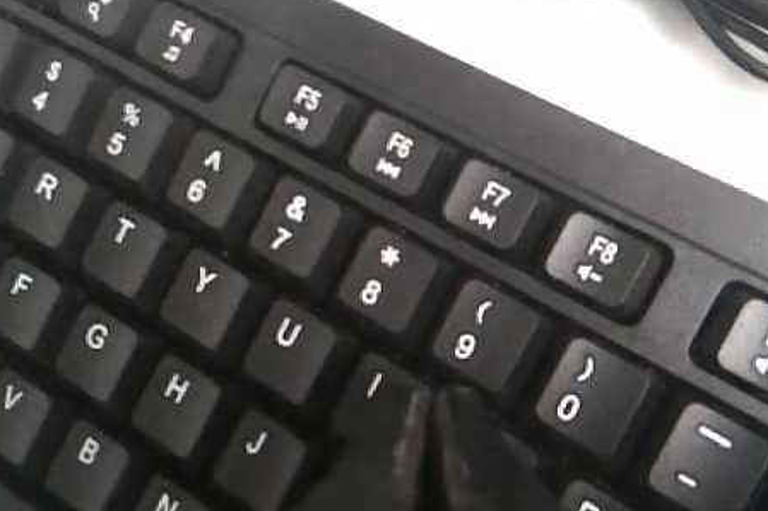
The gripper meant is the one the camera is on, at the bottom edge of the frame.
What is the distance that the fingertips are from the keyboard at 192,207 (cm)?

6.8 centimeters

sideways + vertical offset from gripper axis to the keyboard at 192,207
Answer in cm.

4.2 centimeters left / 2.9 centimeters up

